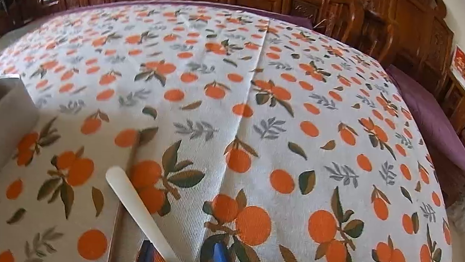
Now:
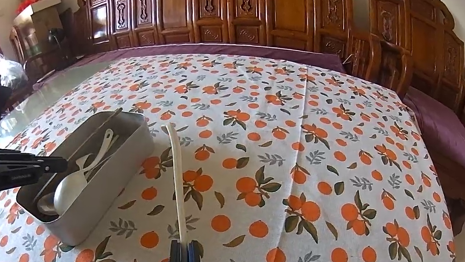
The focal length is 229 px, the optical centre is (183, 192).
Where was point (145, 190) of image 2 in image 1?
[11, 184]
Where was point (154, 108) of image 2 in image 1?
[59, 67]
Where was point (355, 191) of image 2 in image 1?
[333, 187]
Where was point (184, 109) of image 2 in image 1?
[92, 64]
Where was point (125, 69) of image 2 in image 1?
[54, 27]
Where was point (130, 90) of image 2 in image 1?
[46, 50]
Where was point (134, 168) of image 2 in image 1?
[7, 150]
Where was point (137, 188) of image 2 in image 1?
[5, 181]
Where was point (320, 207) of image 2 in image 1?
[271, 218]
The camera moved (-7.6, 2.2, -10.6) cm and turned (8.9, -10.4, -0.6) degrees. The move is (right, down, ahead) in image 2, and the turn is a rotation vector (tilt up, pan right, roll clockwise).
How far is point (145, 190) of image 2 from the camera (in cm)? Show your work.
Match in image 1: (11, 184)
Lens distortion: too large to triangulate
Estimated depth ≈ 29.9 cm
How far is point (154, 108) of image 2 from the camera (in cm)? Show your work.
Match in image 1: (59, 67)
Lens distortion: too large to triangulate
Estimated depth ≈ 44.1 cm
